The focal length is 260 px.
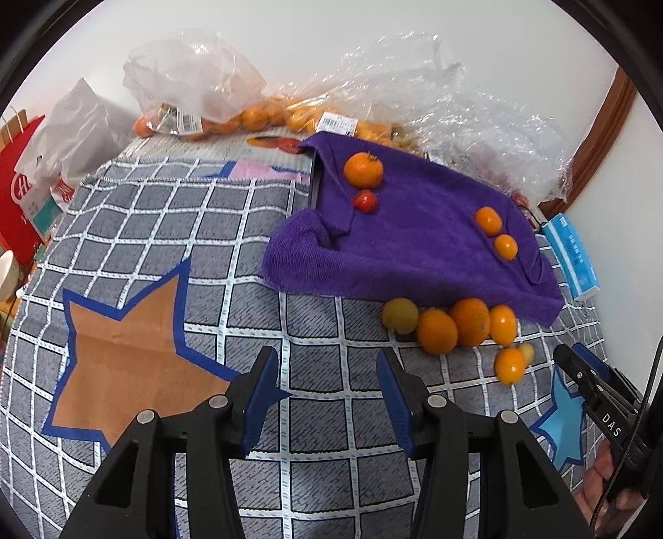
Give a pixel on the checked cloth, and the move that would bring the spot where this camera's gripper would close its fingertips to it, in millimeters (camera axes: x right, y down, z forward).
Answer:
[166,232], offset (-141, -83, 58)

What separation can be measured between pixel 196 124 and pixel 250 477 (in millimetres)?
356

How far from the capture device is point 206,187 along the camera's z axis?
0.739 feet

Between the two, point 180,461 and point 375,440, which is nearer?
point 180,461

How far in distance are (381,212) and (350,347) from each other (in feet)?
0.497

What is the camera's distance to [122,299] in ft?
0.475

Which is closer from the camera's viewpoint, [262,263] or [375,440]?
[375,440]

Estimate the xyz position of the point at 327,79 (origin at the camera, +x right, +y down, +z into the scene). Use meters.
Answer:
(0.001, -0.296, 0.274)

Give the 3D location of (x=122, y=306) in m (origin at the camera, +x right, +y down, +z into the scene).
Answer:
(-0.149, 0.013, 0.142)

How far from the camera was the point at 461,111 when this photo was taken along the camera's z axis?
279 mm

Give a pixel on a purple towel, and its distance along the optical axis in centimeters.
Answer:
(414, 232), 25.1 centimeters

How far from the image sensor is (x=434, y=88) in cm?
28.4

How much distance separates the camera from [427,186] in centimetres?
31.0

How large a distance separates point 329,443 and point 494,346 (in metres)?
0.179

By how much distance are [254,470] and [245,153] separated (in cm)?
31.6

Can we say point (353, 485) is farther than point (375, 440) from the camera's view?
No

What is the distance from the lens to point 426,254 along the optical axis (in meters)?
0.237

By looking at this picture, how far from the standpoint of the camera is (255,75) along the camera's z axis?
0.781 ft

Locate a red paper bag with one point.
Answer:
(21,195)

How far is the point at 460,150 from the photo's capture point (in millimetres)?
312
